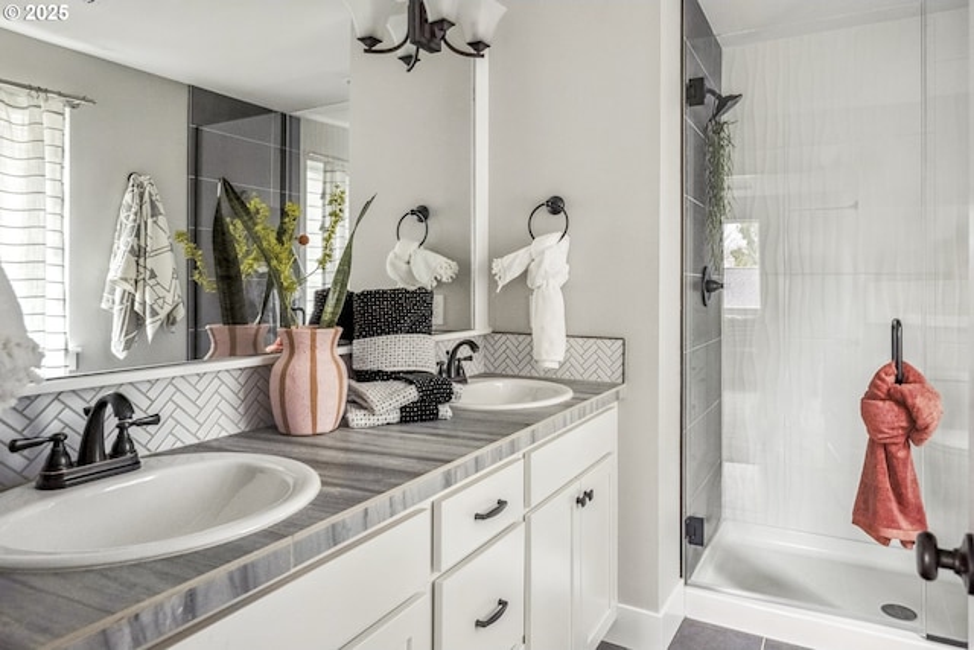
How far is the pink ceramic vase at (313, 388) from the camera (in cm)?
142.1
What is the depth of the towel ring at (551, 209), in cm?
227.7
